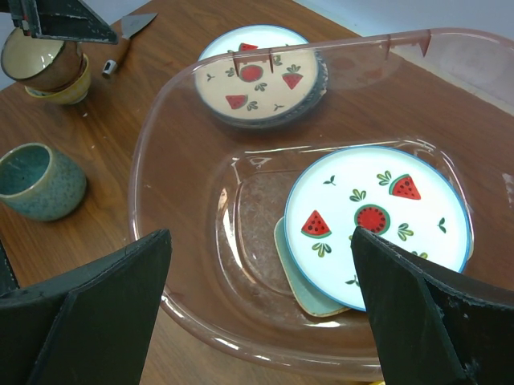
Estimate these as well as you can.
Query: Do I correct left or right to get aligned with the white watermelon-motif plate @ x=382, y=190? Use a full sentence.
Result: To center on the white watermelon-motif plate @ x=382, y=190, the arm must translate right.
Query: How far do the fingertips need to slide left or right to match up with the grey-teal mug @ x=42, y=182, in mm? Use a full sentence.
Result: The lateral offset of the grey-teal mug @ x=42, y=182 from the gripper fingertips is 296 mm to the left.
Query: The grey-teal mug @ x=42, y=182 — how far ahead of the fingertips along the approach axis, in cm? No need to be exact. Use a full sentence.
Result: To be level with the grey-teal mug @ x=42, y=182, the gripper must still advance 20 cm.
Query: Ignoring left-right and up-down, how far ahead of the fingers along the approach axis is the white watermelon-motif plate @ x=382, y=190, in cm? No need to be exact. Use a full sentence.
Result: The remaining forward travel before the fingers are even with the white watermelon-motif plate @ x=382, y=190 is 18 cm.
